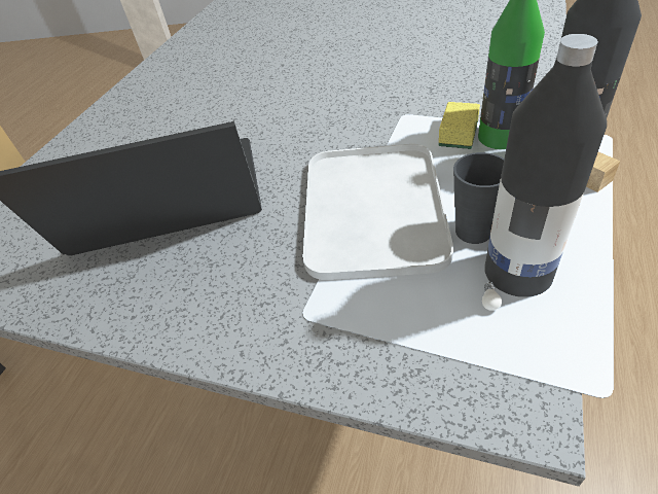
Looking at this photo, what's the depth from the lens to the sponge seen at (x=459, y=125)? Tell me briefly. 83.3 centimeters.
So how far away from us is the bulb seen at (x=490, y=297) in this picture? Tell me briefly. 59.5 centimeters from the camera.
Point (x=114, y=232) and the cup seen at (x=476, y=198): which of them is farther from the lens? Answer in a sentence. Point (x=114, y=232) is further.
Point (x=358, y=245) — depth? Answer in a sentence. It's roughly 71.0 centimeters from the lens.
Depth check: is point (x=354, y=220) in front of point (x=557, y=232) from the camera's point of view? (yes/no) no
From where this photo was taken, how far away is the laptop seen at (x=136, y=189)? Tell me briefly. 67.2 centimeters from the camera.
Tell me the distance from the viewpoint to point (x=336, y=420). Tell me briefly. Close to 55.2 centimeters.
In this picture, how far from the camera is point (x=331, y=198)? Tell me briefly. Roughly 79.1 centimeters.
